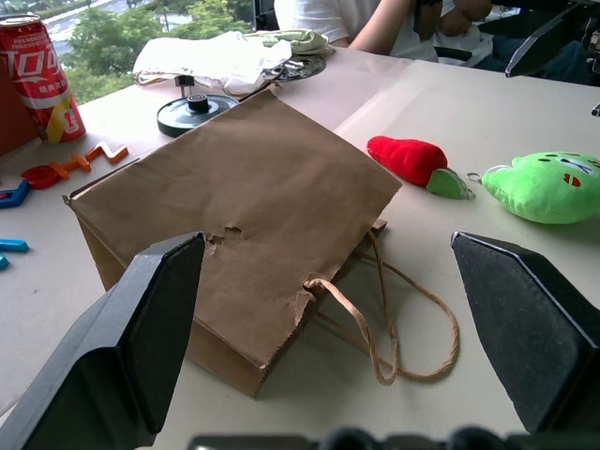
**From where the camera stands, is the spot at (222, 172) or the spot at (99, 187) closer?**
The spot at (99, 187).

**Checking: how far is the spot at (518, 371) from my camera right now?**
Approx. 74 mm.

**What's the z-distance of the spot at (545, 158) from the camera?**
Approx. 335 mm.

